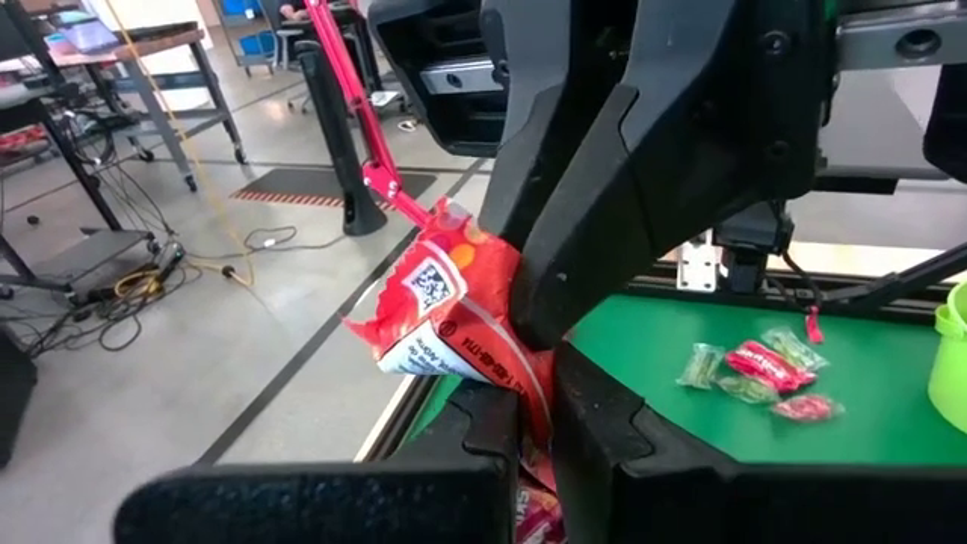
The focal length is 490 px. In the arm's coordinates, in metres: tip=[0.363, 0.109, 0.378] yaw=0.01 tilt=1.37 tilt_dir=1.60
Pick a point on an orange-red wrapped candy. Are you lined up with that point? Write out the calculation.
Orange-red wrapped candy: pixel (438, 310)
Spot straight below the gripper: (533, 361)
Gap right in the picture ≈ -0.015 m
Gap up in the picture ≈ -0.013 m (as if seen from straight overhead; perspective puts the point's pixel above the landing spot)
Picture right, in the arm's axes = (cos(yaw), sin(yaw)) = (cos(0.01), sin(0.01)) = (1.000, 0.010)
Picture up, in the arm's axes = (-sin(yaw), cos(yaw)) = (-0.010, 1.000)
Move = gap right × picture right + gap up × picture up = -0.015 × (1.000, 0.010) + (-0.013) × (-0.010, 1.000) = (-0.015, -0.013) m
Goal = tip + move = (0.363, 0.109) + (-0.015, -0.013) = (0.348, 0.096) m
Distance to move = √((-0.015)² + (-0.013)²) = 0.01985 m
Lined up (within 0.02 m)? 0.01985 < 0.02, so yes
